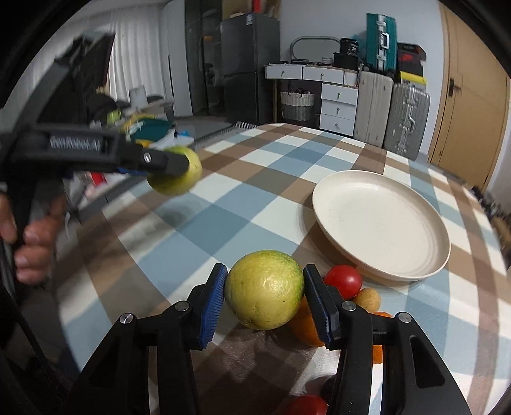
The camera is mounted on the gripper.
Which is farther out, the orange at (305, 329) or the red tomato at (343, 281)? red tomato
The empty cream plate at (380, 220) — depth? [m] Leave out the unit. 0.227
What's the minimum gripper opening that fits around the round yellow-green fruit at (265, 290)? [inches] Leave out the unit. 1.7
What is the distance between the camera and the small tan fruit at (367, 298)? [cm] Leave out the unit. 13.0
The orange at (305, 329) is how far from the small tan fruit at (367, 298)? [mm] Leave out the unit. 57
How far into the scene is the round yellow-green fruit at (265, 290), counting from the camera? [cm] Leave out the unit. 9.4
